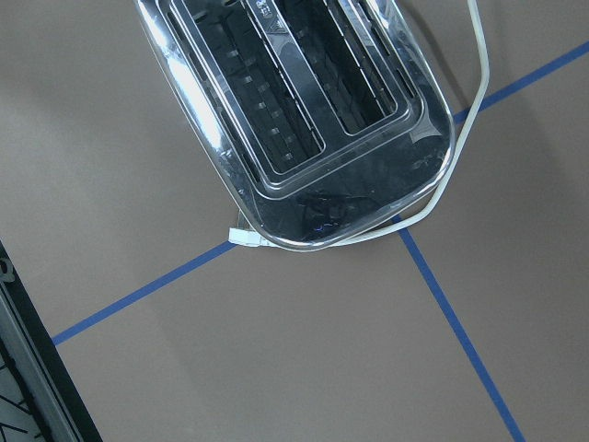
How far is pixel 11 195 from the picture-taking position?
482 millimetres

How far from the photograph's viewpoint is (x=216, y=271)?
18.25 inches

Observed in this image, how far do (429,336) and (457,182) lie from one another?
16.3 centimetres

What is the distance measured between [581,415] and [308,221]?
379 millimetres

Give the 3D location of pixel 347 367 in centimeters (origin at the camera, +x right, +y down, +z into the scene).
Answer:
(5.6, 15.3, 45.1)

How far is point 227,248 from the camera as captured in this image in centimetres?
46.3

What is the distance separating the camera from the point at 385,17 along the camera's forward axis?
0.273 metres

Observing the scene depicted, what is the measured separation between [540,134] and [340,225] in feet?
0.968

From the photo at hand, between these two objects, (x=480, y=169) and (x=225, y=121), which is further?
(x=480, y=169)

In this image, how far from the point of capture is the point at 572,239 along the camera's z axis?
0.437 metres

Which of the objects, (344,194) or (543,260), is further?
(543,260)

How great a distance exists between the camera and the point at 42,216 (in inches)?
18.85

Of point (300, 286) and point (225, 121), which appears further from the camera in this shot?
point (300, 286)

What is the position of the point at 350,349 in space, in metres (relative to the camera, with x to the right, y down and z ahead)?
(0.059, 0.134, 0.452)

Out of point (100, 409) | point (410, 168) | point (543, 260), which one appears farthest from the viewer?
point (100, 409)

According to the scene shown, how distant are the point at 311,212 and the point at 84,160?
32.4 centimetres

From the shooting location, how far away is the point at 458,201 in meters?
0.446

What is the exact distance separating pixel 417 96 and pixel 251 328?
29.7 centimetres

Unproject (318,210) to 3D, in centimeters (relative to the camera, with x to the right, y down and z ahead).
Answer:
(1.6, -0.8, 27.5)

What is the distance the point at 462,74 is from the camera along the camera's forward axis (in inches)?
17.64

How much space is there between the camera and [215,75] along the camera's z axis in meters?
0.283

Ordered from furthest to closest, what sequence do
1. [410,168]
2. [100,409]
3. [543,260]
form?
[100,409] → [543,260] → [410,168]

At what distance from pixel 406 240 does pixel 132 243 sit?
0.972 feet
